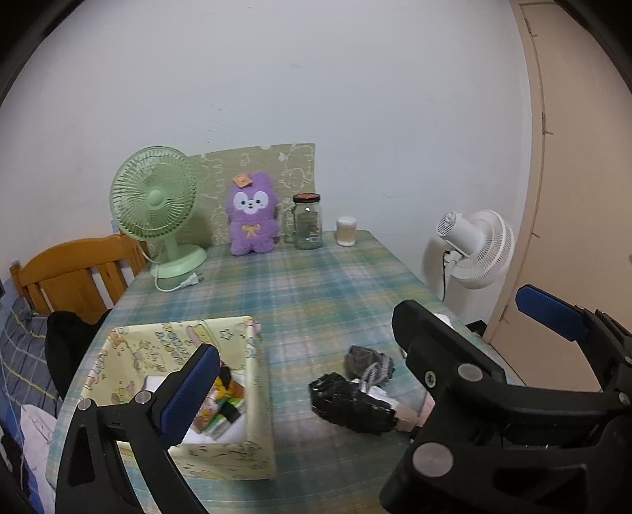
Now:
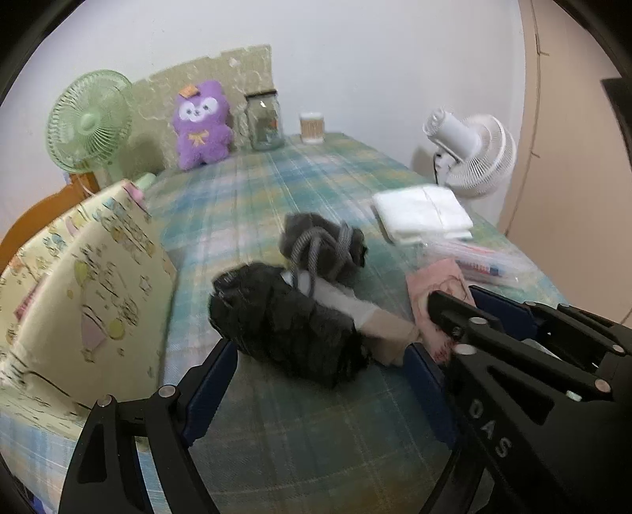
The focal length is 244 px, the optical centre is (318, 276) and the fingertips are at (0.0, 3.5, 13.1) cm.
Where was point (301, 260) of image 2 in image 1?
[366, 378]
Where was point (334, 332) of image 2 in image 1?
[382, 414]
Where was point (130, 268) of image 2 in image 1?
[263, 379]
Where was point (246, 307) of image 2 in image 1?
[339, 402]
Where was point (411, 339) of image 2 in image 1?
[418, 424]
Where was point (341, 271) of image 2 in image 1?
[380, 381]
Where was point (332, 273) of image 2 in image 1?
[374, 384]
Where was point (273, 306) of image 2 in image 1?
[355, 402]
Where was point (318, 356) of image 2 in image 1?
[371, 426]
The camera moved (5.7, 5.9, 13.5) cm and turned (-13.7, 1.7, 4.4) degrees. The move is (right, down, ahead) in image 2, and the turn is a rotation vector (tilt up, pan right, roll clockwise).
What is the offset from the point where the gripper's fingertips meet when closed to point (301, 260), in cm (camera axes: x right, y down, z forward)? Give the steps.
In image 1: (366, 378)
Lens distortion: too large to triangulate
Depth ≈ 14.5 cm
Right of the camera = (x − centre x) × depth / focal length = (301 − 318) × 14.5 / 244 = -1.0 cm
Down from the camera = (y − centre y) × depth / focal length = (260 − 276) × 14.5 / 244 = -1.0 cm
Offset = (right, down, depth) − fingertips = (-1.0, -1.0, 14.5) − (0.0, 3.5, 13.1) = (-1.0, -4.5, 1.4) cm
Between the fingers? no
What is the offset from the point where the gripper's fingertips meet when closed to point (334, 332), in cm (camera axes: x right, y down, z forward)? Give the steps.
In image 1: (382, 414)
Lens distortion: too large to triangulate
Depth ≈ 11.3 cm
Right of the camera = (x − centre x) × depth / focal length = (334 − 318) × 11.3 / 244 = 0.7 cm
Down from the camera = (y − centre y) × depth / focal length = (332 − 276) × 11.3 / 244 = 2.6 cm
Offset = (right, down, depth) − fingertips = (0.7, 2.6, 11.3) − (0.0, 3.5, 13.1) = (0.7, -0.9, -1.8) cm
Between the fingers? maybe
